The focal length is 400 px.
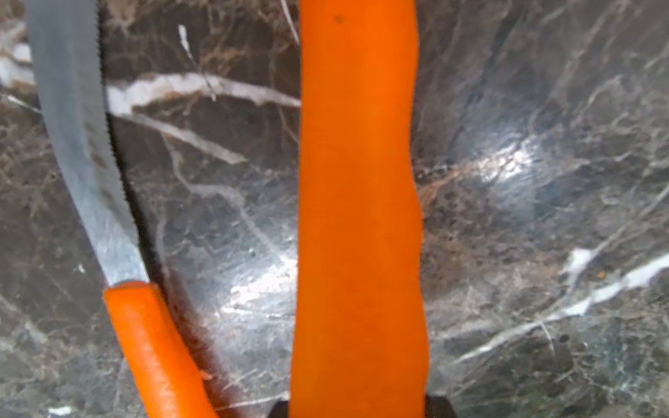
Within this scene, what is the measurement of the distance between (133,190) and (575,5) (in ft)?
0.387

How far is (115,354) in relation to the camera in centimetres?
13.7

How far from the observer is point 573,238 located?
0.105m

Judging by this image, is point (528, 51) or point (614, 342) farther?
point (614, 342)

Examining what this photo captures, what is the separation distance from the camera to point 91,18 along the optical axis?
9.2 cm

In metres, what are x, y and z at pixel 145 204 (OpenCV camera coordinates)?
(-0.051, -0.002, 0.113)

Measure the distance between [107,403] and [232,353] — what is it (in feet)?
0.174

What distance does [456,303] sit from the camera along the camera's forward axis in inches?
4.62

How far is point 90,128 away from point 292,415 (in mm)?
80

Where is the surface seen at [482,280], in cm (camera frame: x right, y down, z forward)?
(4.4, 1.9, 11.3)

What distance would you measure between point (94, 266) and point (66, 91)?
0.049 meters

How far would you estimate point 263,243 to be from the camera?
11.5 cm

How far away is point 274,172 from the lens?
4.15 inches

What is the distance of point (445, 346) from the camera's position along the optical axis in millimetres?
124

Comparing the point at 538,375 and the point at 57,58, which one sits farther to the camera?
the point at 538,375

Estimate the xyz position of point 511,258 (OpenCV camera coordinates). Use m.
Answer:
(0.051, 0.013, 0.109)

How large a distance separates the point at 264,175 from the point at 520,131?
0.218ft

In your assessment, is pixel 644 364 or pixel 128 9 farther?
pixel 644 364

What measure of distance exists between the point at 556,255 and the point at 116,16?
12.6cm

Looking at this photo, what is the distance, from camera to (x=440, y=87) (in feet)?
0.303

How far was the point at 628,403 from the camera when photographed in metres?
0.129
